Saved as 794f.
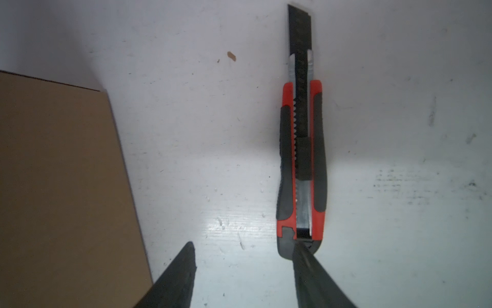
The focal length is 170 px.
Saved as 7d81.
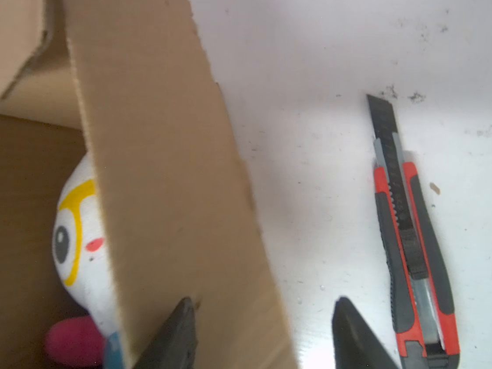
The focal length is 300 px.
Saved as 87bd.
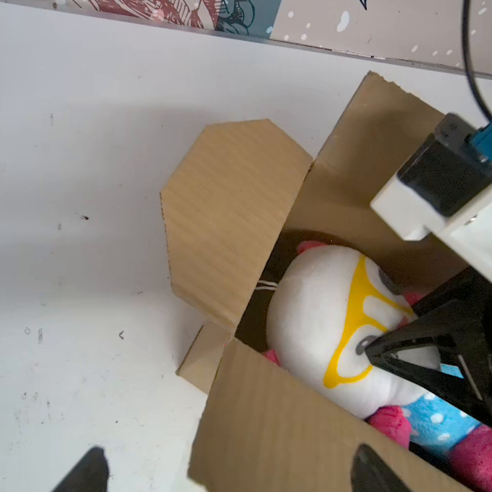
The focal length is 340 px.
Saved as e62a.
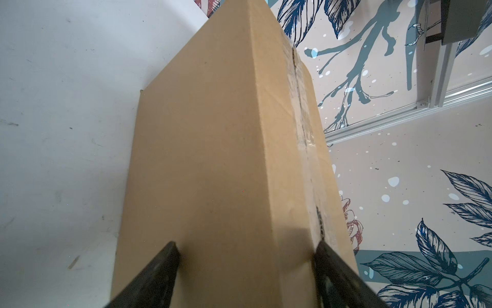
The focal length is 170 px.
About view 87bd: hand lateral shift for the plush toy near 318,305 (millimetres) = 64 right
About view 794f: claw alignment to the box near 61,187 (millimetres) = 127 left / 13 up
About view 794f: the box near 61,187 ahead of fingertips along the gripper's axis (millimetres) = 36
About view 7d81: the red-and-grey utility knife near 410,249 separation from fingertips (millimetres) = 152
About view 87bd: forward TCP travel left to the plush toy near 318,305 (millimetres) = 136
